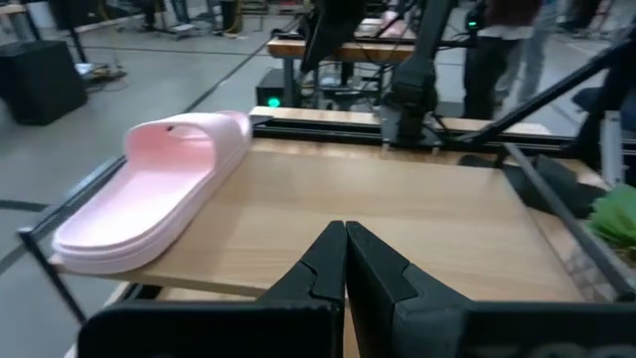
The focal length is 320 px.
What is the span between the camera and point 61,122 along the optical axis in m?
2.881

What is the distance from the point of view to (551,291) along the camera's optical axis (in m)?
0.234

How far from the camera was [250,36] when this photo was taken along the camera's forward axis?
5.659 meters

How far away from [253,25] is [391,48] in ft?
15.993

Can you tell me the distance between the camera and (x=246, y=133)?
1.260 feet

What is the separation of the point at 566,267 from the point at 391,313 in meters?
0.268

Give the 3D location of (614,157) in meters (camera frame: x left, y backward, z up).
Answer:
(-0.571, -0.617, 0.047)

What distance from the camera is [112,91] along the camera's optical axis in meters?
3.519

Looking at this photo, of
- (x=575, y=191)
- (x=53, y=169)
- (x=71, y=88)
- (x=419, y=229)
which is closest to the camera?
(x=419, y=229)

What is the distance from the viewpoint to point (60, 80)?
2.958 metres

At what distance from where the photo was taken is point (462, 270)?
0.249 m

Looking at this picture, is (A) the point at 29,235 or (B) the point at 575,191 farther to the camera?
(B) the point at 575,191

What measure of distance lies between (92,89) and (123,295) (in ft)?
13.443

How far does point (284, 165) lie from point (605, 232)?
1.073 feet

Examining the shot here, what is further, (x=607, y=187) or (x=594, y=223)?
(x=607, y=187)

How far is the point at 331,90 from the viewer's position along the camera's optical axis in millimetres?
2732

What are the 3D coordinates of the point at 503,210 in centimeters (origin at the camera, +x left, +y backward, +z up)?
(-17.8, -31.0, -2.7)
